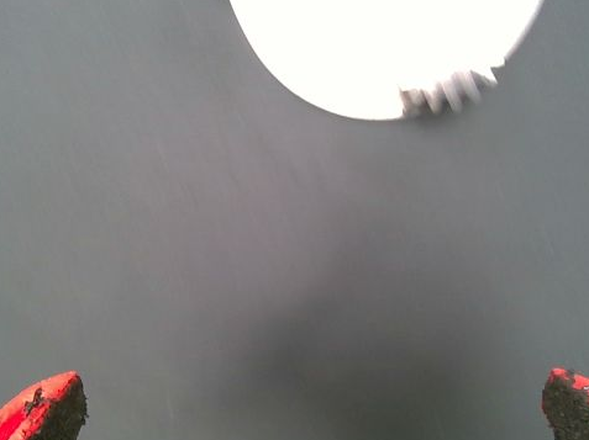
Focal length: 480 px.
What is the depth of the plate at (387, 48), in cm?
20.7
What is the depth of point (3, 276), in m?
0.262
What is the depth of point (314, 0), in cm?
20.2
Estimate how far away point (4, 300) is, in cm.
26.5
